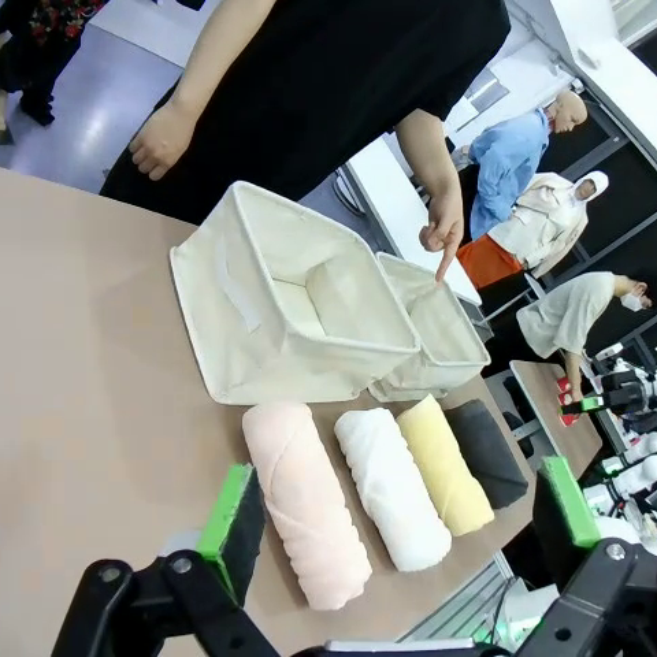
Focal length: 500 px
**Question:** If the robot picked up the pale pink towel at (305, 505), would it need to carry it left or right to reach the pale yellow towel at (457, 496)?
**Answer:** right

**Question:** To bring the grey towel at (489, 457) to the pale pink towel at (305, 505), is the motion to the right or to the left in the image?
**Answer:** left

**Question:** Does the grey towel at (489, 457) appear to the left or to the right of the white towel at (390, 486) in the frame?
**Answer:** right

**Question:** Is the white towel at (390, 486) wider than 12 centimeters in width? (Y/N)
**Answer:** N

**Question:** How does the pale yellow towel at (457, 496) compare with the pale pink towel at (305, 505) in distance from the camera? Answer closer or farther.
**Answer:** farther

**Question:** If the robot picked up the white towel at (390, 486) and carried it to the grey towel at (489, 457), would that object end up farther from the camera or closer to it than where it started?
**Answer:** farther

